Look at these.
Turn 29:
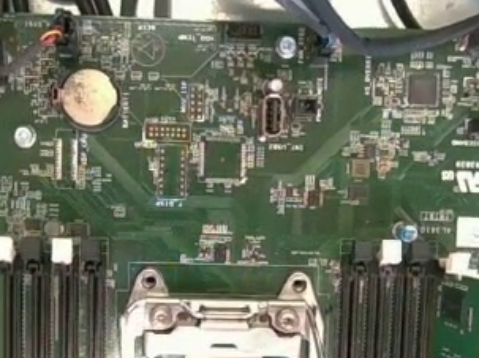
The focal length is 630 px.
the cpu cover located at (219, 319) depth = 23 centimetres
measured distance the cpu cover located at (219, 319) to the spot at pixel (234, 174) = 5 centimetres
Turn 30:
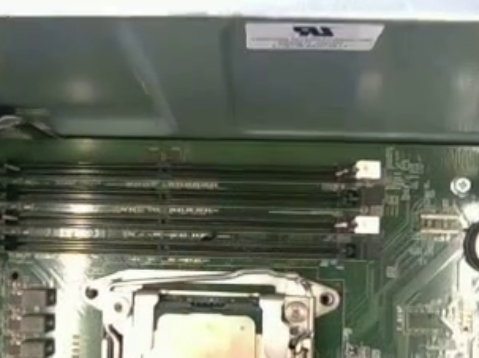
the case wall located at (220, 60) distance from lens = 16 centimetres
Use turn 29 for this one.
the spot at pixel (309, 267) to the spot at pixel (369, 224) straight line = 3 centimetres
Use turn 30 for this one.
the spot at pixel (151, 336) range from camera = 24 centimetres
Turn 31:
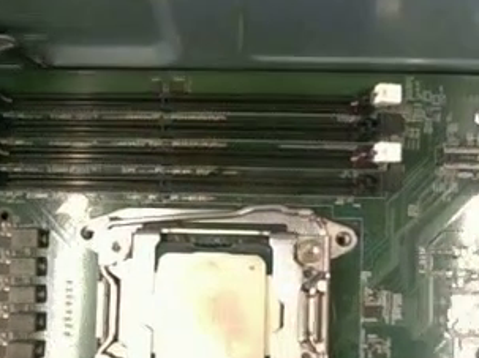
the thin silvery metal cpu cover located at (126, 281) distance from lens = 22 centimetres
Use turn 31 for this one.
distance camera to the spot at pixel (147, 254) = 22 centimetres
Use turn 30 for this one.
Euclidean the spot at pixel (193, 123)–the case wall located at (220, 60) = 7 centimetres
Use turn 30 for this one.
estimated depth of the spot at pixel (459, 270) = 25 centimetres
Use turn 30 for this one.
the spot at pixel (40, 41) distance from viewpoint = 16 centimetres
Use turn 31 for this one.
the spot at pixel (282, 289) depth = 22 centimetres
